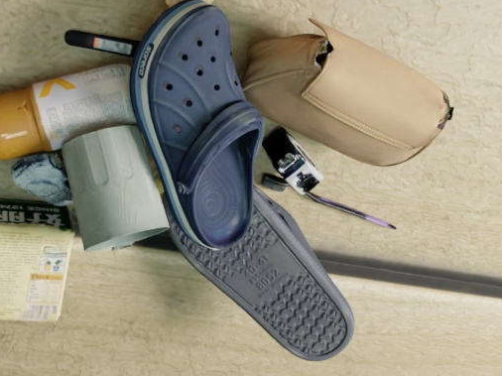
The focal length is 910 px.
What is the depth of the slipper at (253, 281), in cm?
99.9
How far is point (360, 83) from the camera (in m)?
0.867
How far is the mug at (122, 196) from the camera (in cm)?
89.0
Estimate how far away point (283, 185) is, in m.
1.034
